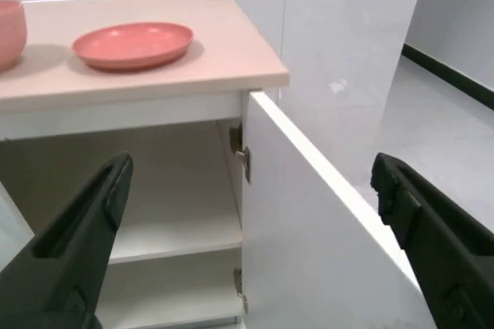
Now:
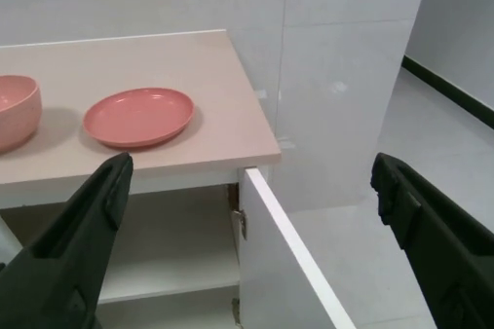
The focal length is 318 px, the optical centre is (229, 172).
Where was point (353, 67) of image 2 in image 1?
[356, 36]
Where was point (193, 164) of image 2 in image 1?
[192, 83]
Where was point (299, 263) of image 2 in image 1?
[314, 166]
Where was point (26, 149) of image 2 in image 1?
[10, 74]
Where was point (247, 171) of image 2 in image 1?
[253, 95]
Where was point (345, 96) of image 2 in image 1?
[348, 69]
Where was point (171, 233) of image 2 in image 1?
[169, 197]
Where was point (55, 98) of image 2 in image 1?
[44, 38]
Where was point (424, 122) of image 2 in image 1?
[426, 106]
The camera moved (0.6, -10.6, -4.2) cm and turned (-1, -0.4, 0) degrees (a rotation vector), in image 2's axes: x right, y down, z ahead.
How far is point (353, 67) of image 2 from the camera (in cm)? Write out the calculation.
Match in image 1: (356, 36)
Lens distortion: small
Corrected for the turn = (356, 36) rotated by (1, 0.4, 0) degrees = (360, 29)
Disparity in y = 29 − 67 = -38 px
Pixels from centre = 29 − 172 = -143 px
Depth = (focal length × move down − pixels from centre × move ahead) / disparity = (318 × (-10.6) − (-143) × (-4.2)) / (-38) = (-3370.8 − 600.6) / (-38) = -3971.4 / (-38) = 104.5 cm
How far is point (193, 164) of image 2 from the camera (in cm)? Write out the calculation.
Match in image 1: (192, 83)
Lens distortion: small
Corrected for the turn = (192, 83) rotated by (1, 0.4, 0) degrees = (194, 77)
Disparity in y = 77 − 164 = -87 px
Pixels from centre = 77 − 172 = -95 px
Depth = (focal length × move down − pixels from centre × move ahead) / disparity = (318 × (-10.6) − (-95) × (-4.2)) / (-87) = (-3370.8 − 399) / (-87) = -3769.8 / (-87) = 43.3 cm
